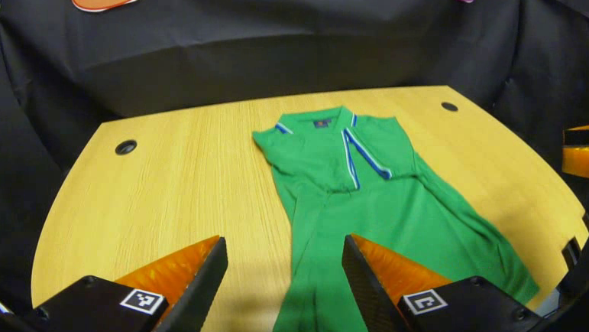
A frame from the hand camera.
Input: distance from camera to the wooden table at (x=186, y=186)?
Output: I'd estimate 14.3in.
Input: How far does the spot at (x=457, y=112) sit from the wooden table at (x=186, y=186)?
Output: About 26.3in.
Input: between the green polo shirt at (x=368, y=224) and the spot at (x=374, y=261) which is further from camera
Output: That's the green polo shirt at (x=368, y=224).
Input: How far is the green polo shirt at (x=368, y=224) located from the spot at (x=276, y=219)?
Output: Somewhere around 4.8in.
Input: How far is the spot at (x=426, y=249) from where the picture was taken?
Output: Maybe 10.3in.
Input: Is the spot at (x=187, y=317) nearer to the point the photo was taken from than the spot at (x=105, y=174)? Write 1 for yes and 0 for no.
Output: 1
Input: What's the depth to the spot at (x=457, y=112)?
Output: The camera is 21.3in from the spot at (x=457, y=112).
